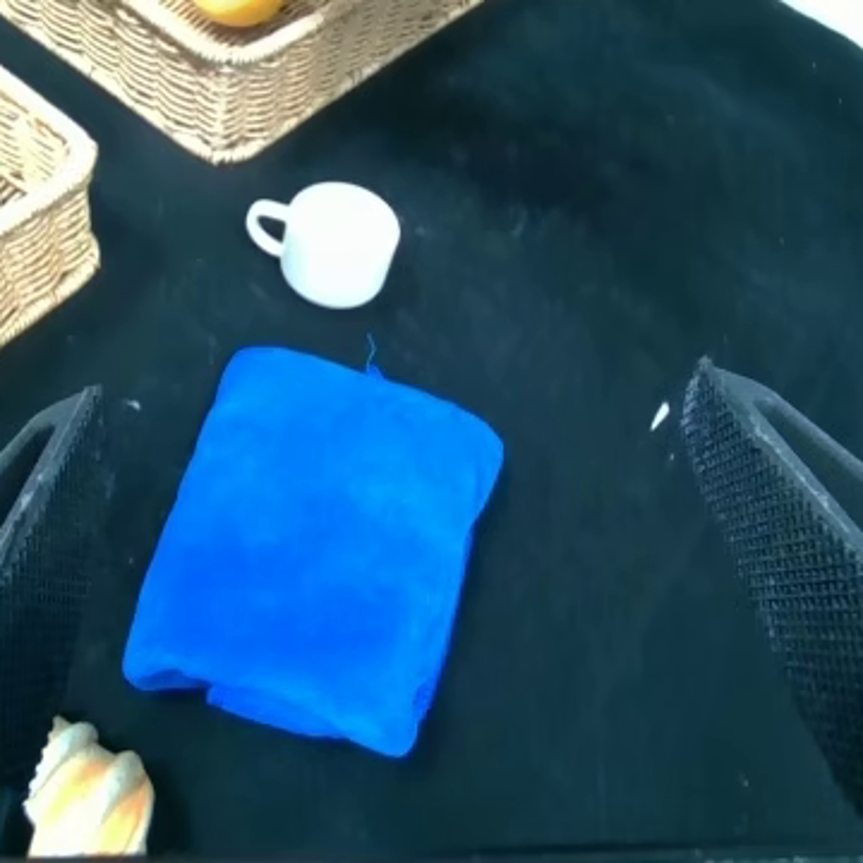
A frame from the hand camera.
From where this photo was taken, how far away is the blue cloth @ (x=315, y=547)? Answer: 29 cm.
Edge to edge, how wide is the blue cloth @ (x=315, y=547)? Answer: Somewhere near 11 cm.
